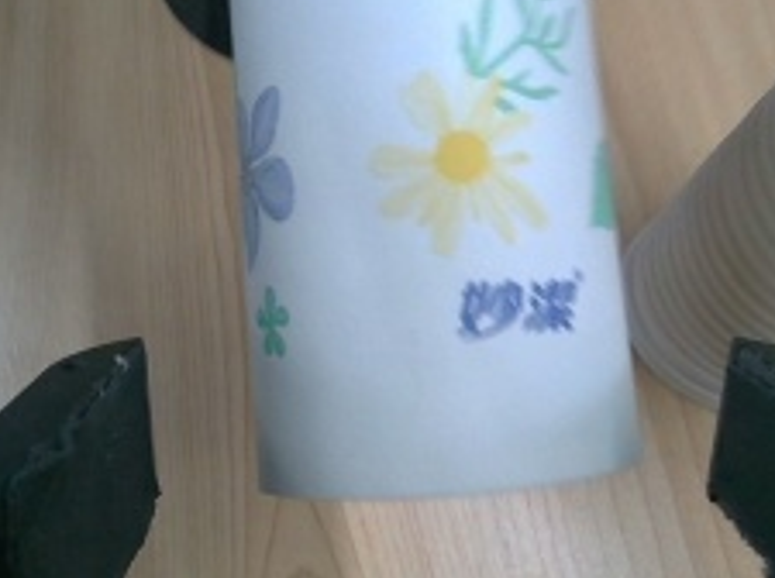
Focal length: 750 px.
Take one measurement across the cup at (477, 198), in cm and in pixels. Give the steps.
True span ≈ 4.5 cm
Endpoints: (246, 217), (606, 189)
Span in the image = sqrt((606 - 246)^2 + (217 - 189)^2) = 361 px
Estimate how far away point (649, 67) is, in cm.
28.3
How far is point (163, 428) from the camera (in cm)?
21.4
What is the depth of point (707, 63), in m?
0.286
